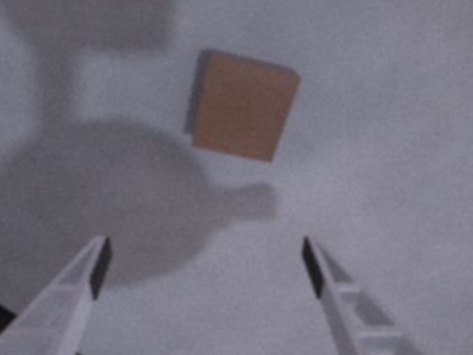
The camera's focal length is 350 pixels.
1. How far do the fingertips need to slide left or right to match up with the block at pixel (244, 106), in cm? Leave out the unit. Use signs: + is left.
-1.3
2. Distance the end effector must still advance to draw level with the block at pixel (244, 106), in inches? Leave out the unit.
1.1
